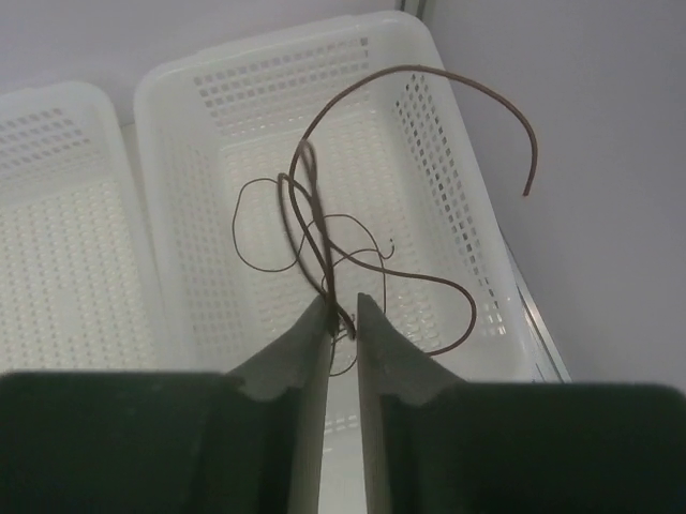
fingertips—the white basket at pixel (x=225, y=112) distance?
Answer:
approximately 35.8 centimeters
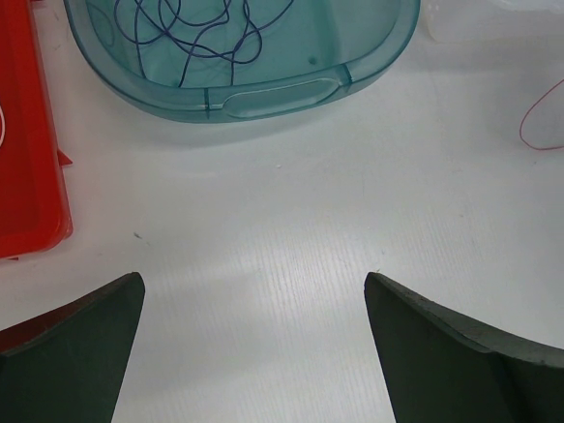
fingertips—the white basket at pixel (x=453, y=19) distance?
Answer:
approximately 32.0 centimeters
